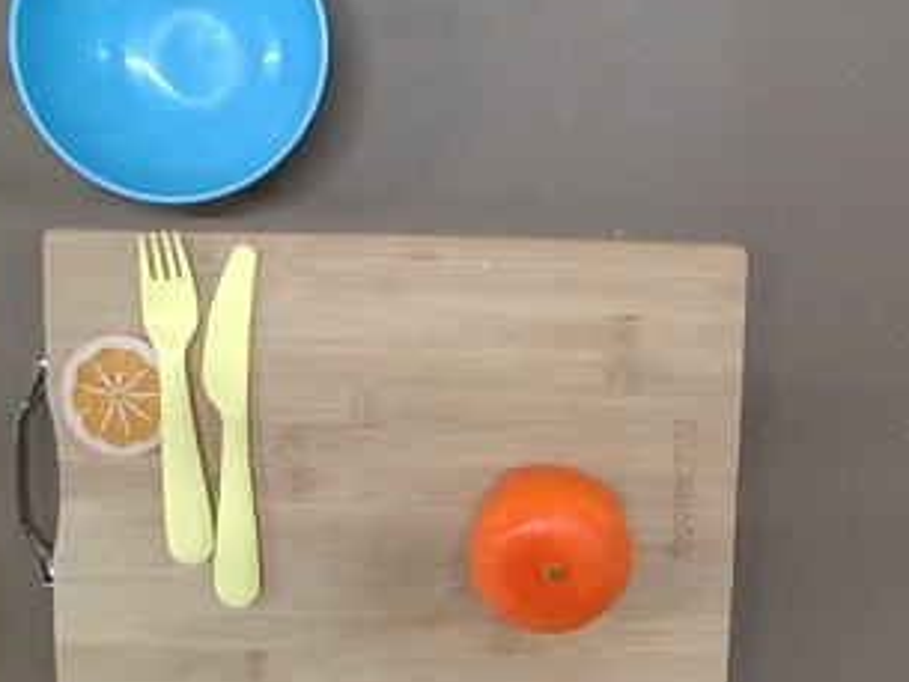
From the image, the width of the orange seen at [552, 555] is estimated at 6.9 centimeters.
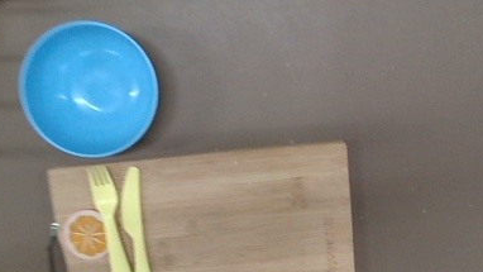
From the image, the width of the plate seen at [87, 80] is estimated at 13.6 centimeters.
